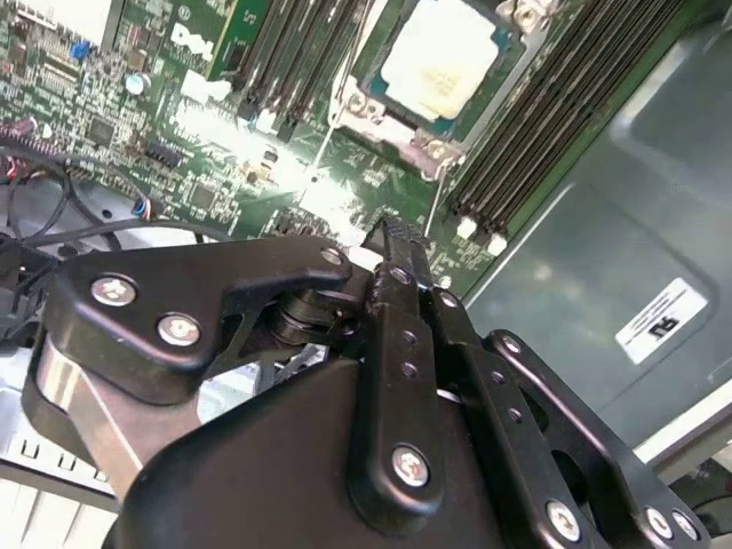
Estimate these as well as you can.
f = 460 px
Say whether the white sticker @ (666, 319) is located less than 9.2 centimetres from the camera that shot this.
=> No
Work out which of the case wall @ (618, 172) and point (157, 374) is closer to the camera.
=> Point (157, 374)
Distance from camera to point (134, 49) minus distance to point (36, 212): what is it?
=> -5.1 centimetres
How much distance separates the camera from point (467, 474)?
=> 7.5 centimetres
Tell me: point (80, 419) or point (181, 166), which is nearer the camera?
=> Point (80, 419)
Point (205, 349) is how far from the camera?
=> 6.9 centimetres
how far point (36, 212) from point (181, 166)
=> 9.8 centimetres
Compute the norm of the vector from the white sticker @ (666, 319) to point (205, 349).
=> 15.1 centimetres
